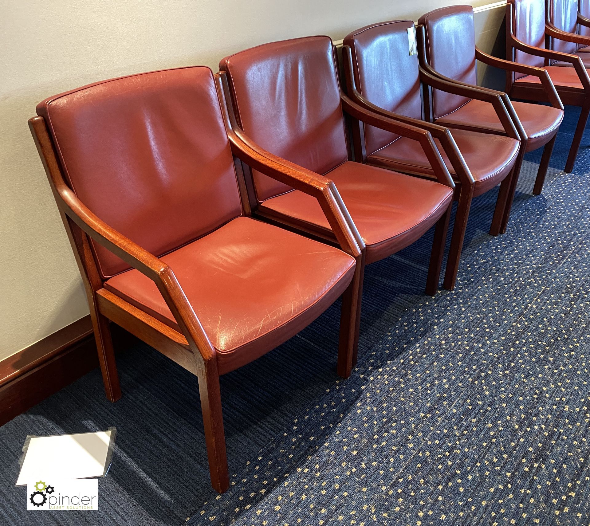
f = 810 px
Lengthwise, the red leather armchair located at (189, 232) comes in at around 0.93 m.
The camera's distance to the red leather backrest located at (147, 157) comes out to 1.94 m.
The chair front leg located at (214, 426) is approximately 0.04 m in width.
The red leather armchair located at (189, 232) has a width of 0.57 m.
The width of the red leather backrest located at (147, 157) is 0.46 m.
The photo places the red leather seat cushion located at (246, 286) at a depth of 1.86 m.
